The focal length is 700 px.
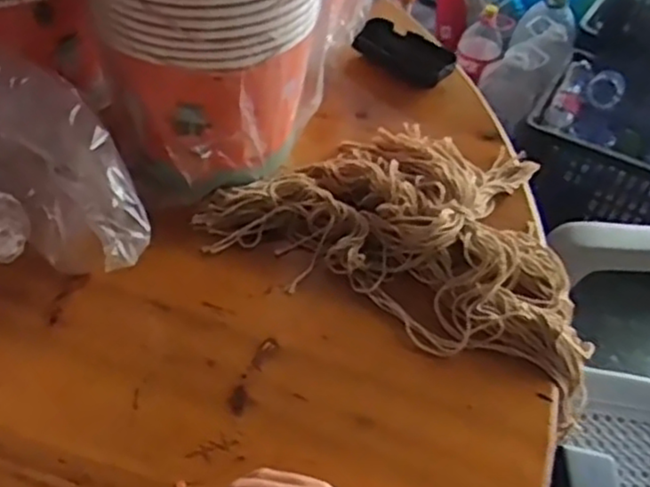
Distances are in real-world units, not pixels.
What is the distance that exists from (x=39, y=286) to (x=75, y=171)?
0.091 metres

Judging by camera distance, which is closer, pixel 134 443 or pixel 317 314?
pixel 134 443

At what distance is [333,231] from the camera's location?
54.0 centimetres

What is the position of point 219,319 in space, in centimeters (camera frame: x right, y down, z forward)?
(-7.4, 5.3, 48.8)

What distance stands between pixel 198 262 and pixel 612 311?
3.928 ft

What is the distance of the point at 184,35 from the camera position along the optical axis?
436 mm

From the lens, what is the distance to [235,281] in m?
0.511

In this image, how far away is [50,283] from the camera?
0.486 meters

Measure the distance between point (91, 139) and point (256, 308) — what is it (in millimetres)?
161

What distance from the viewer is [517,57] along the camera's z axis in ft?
5.189

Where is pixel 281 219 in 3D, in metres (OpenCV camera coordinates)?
(-0.034, -0.019, 0.548)

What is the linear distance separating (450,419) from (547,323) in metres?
0.100

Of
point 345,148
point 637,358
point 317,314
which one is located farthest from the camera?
point 637,358

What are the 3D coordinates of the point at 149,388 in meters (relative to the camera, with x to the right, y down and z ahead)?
(-0.112, 0.093, 0.443)

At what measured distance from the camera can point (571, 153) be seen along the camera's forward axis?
1463 mm

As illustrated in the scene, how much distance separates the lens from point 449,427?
0.444 meters

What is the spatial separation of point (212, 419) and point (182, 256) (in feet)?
0.450

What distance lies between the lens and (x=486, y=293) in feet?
1.639

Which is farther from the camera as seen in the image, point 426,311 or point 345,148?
point 345,148

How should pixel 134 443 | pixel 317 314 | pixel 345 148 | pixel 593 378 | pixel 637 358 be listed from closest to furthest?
1. pixel 134 443
2. pixel 317 314
3. pixel 345 148
4. pixel 593 378
5. pixel 637 358

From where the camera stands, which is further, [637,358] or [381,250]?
[637,358]

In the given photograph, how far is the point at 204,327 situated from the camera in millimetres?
482

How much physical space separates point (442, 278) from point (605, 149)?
1.083 metres
